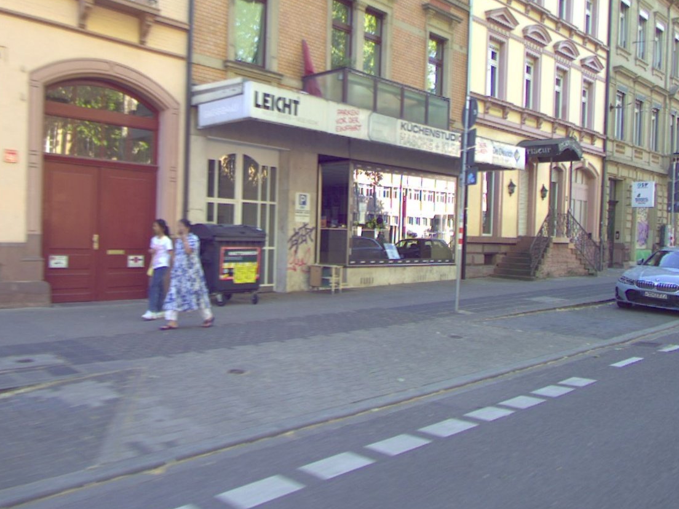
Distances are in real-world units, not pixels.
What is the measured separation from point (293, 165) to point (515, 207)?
10.6 m

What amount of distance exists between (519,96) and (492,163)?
418 cm

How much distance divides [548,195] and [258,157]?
13.9 m

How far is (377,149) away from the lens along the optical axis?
1606 cm

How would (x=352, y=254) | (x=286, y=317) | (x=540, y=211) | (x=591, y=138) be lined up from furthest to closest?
(x=591, y=138), (x=540, y=211), (x=352, y=254), (x=286, y=317)

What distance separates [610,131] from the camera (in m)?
27.5

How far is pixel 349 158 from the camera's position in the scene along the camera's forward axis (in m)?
15.4

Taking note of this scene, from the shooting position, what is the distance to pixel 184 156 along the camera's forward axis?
37.7ft

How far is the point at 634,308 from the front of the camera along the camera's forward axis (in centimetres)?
1475

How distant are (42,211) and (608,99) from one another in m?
24.6

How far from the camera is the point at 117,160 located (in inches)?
418

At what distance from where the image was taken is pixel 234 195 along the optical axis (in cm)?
1289

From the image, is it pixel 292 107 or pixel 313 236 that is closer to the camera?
pixel 292 107

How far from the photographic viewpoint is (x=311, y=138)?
46.4 feet

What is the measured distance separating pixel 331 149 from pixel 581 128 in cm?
1467

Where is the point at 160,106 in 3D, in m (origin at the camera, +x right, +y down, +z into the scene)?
(-3.42, -2.74, 11.24)

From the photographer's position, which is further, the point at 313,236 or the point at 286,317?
the point at 313,236

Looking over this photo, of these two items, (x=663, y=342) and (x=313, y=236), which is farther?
(x=313, y=236)

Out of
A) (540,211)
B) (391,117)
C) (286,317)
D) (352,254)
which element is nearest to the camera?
(286,317)

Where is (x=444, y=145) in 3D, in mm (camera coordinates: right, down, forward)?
(2425, -2482, 15021)

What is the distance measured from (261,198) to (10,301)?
19.8 feet

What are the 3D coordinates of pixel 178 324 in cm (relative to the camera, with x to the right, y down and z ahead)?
(-228, 96, 845)

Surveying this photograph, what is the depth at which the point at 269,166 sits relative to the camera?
1370cm
